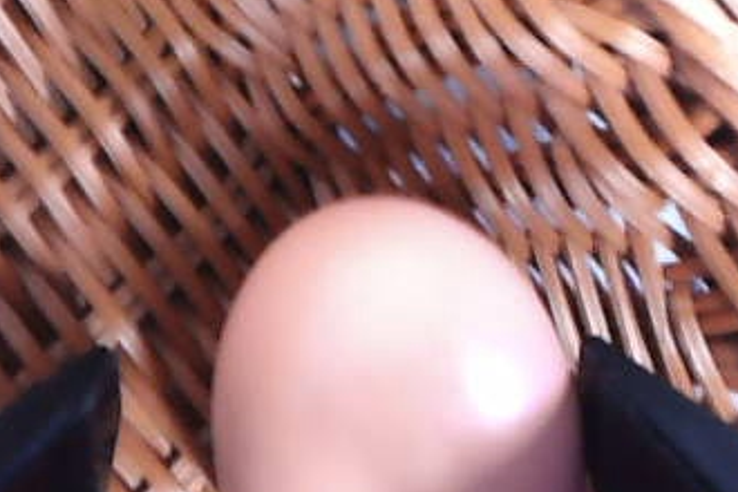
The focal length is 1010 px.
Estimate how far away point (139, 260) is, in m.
0.140
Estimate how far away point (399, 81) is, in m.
0.131
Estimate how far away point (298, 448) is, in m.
0.106
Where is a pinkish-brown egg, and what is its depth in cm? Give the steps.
Location: (396, 421)
Edges: (215, 455), (574, 412)
Size in pixels = √((574 − 215)² + (455 − 412)²) = 362 px
Real size ≈ 4.0 cm
Depth = focal length × real size / size in pixels = 1010 × 4.0 / 362 = 11.2 cm
